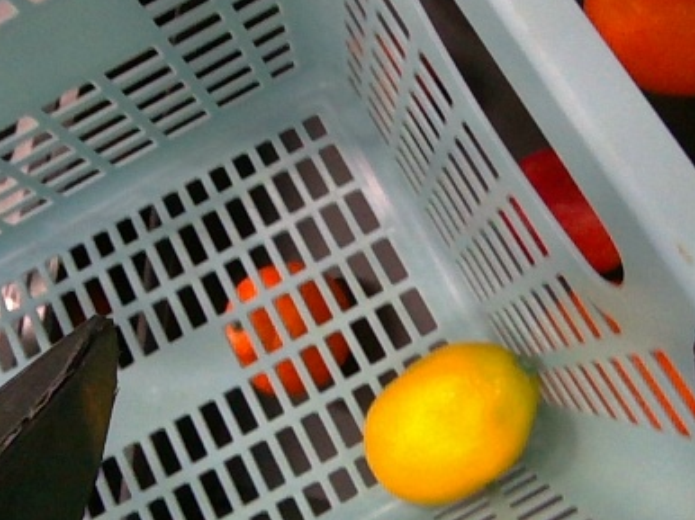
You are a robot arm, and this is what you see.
How wide is the lemon from the gripper's point of view?
Something like 3.0 inches.
Which is the far one, the lemon or the basket?
The lemon, by depth.
